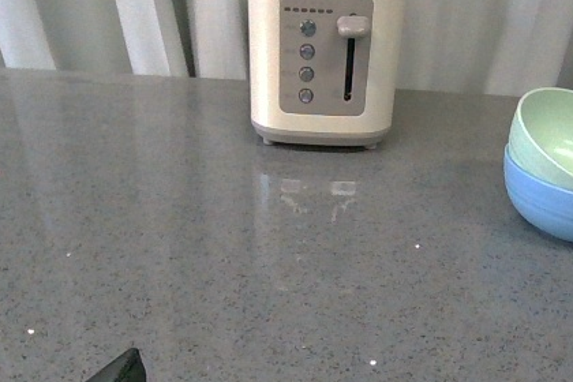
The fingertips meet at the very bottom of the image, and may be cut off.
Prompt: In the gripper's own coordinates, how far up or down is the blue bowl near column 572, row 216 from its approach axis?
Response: down by 10 centimetres

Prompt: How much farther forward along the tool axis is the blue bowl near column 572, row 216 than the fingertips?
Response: ~28 centimetres

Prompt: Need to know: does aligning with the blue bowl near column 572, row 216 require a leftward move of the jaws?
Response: no

